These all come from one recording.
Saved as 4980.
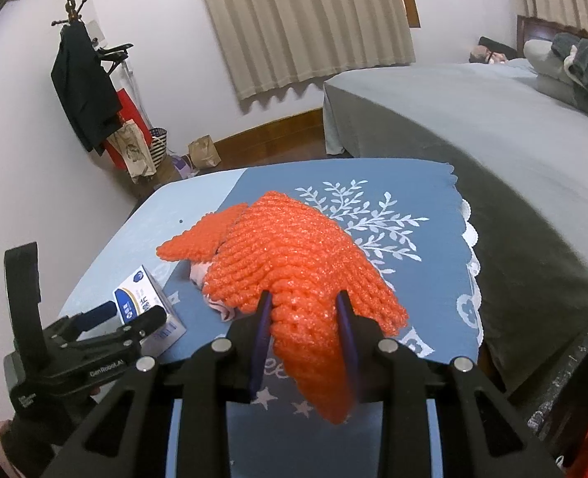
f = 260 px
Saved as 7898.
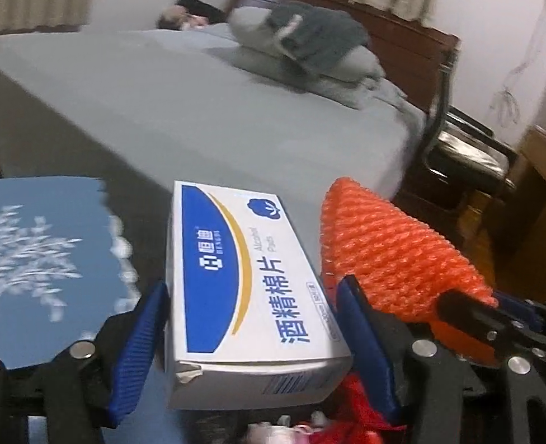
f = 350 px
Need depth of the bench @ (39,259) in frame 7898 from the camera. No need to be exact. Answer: It's about 295mm away.
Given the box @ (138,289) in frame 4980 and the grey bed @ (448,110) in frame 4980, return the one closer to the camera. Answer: Closer: the box
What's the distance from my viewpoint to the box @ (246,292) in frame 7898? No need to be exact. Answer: Maybe 109mm.
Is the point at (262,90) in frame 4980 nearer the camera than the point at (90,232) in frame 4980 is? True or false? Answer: false
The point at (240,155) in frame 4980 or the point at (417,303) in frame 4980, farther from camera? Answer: The point at (240,155) in frame 4980 is further.
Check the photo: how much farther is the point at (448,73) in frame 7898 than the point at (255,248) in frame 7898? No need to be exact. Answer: My estimate is 1148mm.
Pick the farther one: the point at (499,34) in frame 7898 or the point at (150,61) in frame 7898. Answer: The point at (499,34) in frame 7898.
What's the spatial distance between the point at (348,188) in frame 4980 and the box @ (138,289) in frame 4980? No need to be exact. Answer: Estimated: 274mm.
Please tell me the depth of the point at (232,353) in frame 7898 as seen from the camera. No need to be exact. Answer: It's roughly 92mm from the lens.
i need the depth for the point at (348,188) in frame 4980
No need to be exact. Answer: The camera is 309mm from the point at (348,188) in frame 4980.
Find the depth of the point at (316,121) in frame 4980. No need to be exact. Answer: 1949mm.
